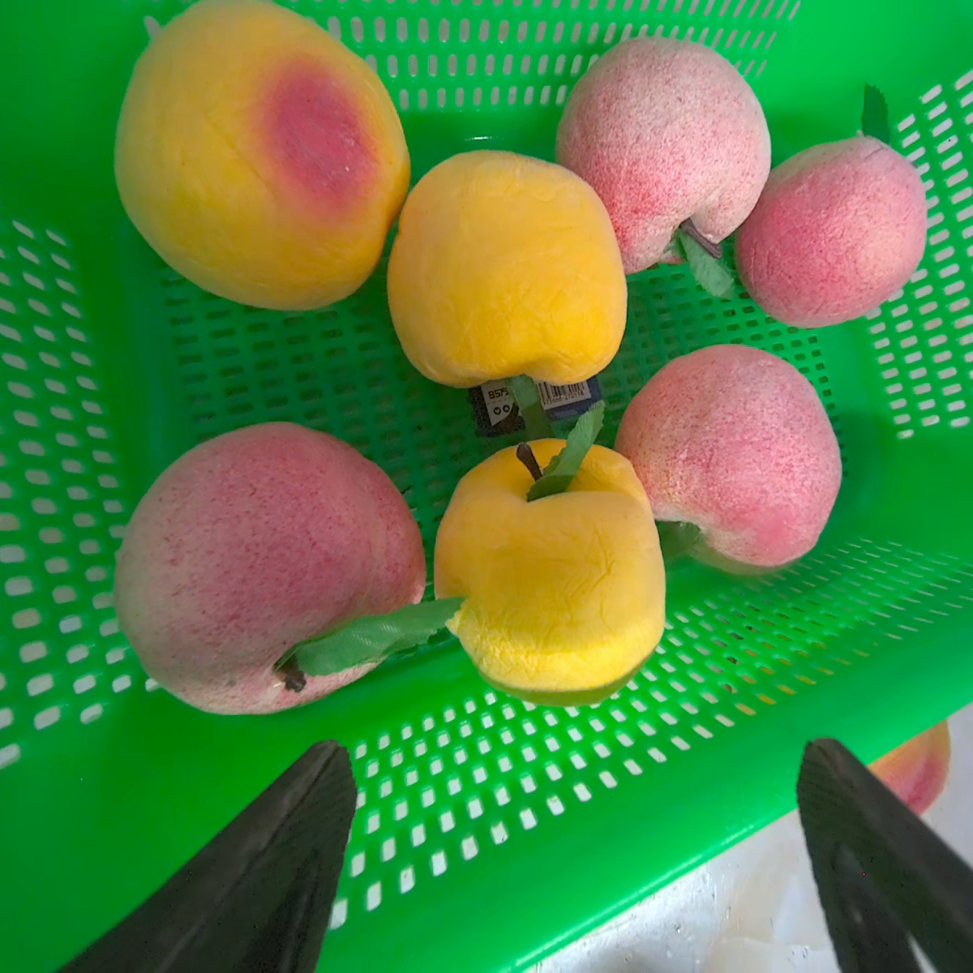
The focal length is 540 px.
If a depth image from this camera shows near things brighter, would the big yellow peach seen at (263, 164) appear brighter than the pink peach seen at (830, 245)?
Yes.

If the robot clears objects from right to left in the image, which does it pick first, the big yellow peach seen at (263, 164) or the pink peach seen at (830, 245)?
The pink peach.

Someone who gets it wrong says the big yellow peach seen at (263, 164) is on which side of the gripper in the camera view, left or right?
Right.

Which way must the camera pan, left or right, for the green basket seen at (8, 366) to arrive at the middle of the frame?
Left.

